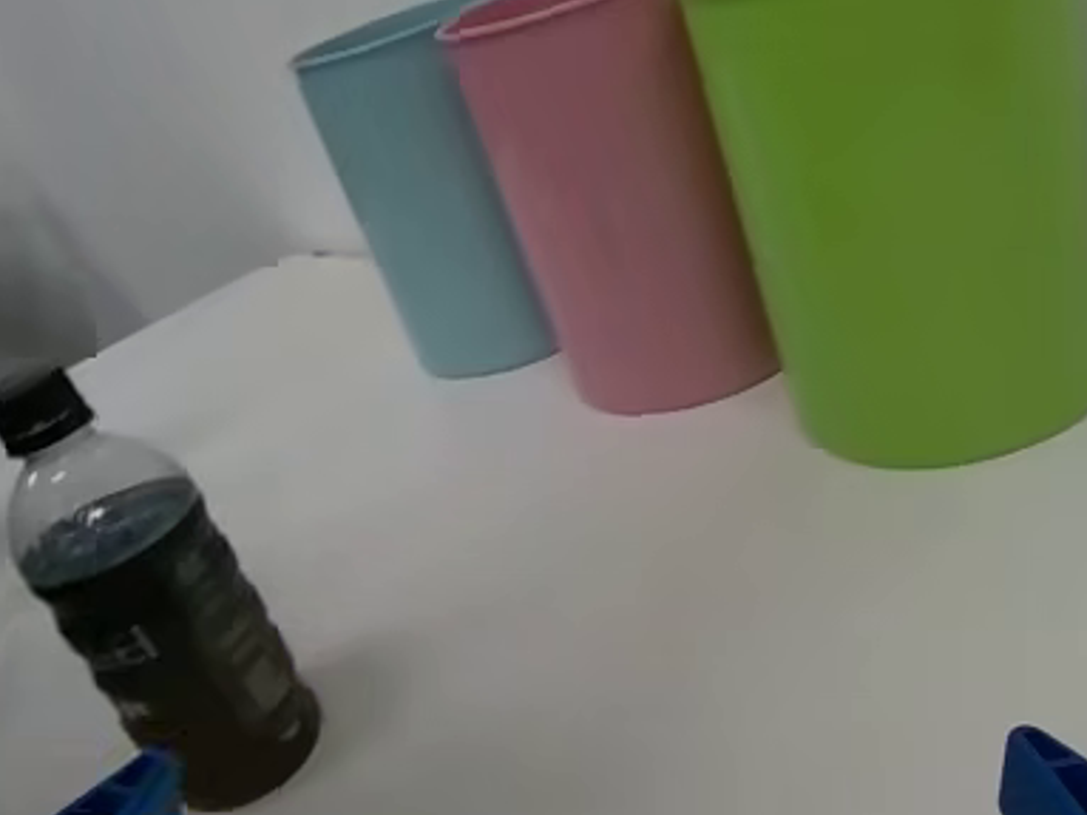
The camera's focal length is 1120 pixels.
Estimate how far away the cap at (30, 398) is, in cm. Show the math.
Physical size: about 2.6 cm
Edge pixels: (15, 375), (56, 440)
Size in the image = sqrt((56 - 15)^2 + (440 - 375)^2) = 77 px
Distance from the camera = focal length * physical size / size in the image = 1120 * 2.6 / 77 = 37.8 cm
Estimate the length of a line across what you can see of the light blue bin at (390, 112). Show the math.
Physical size: about 26.4 cm
Edge pixels: (398, 12), (515, 365)
Size in the image = sqrt((515 - 398)^2 + (365 - 12)^2) = 372 px
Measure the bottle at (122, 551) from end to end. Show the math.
Physical size: about 18.4 cm
Edge pixels: (8, 382), (280, 784)
Size in the image = sqrt((280 - 8)^2 + (784 - 382)^2) = 485 px
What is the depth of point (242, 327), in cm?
103.2
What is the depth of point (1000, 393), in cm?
47.0
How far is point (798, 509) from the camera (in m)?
0.50
